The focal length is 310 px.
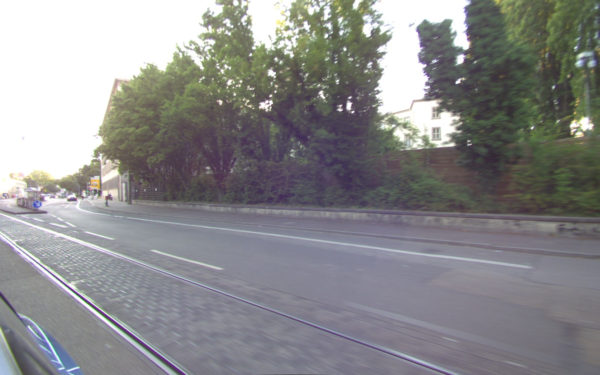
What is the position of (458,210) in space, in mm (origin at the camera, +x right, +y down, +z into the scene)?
(5957, 850, 11354)

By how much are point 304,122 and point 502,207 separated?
7803 mm

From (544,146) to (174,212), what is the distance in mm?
23970

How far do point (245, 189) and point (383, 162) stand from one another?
8.71 m

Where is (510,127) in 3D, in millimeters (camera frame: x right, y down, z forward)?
(7061, -1891, 10245)

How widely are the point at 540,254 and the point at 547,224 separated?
2.23 m

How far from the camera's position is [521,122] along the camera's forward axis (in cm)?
998

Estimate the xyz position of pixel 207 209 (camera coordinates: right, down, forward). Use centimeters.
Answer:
(-643, 166, 2281)

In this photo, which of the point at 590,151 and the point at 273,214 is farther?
the point at 273,214

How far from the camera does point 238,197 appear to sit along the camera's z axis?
2091 cm

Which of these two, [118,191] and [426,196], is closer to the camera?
[426,196]

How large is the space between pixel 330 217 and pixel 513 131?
7644mm

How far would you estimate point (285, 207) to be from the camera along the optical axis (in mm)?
17429

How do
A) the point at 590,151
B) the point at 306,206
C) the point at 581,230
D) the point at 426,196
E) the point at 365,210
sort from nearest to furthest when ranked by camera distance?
the point at 581,230 → the point at 590,151 → the point at 426,196 → the point at 365,210 → the point at 306,206

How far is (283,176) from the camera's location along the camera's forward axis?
17.8 m

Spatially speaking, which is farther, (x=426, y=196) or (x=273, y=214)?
(x=273, y=214)

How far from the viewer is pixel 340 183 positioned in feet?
50.5

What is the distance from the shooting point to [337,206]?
15.2 meters

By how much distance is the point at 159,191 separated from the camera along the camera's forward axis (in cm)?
3278

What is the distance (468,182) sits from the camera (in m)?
13.4

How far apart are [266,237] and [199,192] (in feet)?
55.3

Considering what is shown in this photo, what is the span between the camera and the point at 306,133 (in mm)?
13771

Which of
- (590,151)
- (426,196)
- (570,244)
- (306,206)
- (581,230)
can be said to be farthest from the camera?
(306,206)
